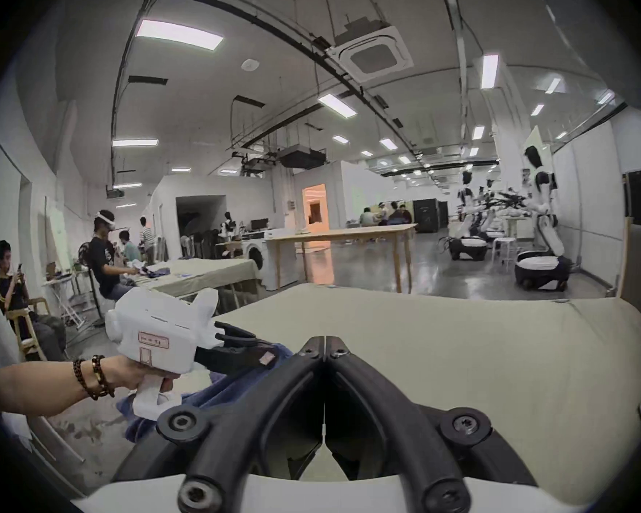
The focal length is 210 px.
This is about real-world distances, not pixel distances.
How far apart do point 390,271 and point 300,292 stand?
232.7 centimetres

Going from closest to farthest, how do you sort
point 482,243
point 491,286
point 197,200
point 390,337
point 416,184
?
point 390,337, point 491,286, point 482,243, point 197,200, point 416,184

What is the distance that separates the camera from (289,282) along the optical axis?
3040 millimetres

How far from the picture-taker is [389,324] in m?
0.733

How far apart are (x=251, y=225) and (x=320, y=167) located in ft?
11.251

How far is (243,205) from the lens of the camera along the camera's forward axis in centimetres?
731.7

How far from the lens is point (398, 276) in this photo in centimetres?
182.0

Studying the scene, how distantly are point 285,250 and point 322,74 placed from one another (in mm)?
5120

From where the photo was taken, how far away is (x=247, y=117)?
6163 millimetres

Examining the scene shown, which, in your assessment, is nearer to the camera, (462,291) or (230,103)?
(462,291)

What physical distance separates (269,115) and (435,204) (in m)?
7.038

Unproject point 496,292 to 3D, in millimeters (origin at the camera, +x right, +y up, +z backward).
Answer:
(1868, -394, -1648)

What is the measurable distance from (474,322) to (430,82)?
24.181 ft

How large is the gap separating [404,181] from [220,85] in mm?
7477

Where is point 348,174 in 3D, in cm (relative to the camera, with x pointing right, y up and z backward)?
(101.8, 299.9, -713.1)

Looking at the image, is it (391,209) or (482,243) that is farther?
(391,209)

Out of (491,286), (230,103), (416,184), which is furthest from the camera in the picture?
(416,184)

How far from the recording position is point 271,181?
8.044m

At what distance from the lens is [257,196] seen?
7701 mm

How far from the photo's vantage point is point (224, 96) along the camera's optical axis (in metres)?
4.646

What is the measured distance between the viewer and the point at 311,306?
3.328 ft

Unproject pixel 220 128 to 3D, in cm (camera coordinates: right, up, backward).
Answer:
(-394.4, 496.9, -646.0)

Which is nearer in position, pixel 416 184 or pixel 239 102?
pixel 239 102
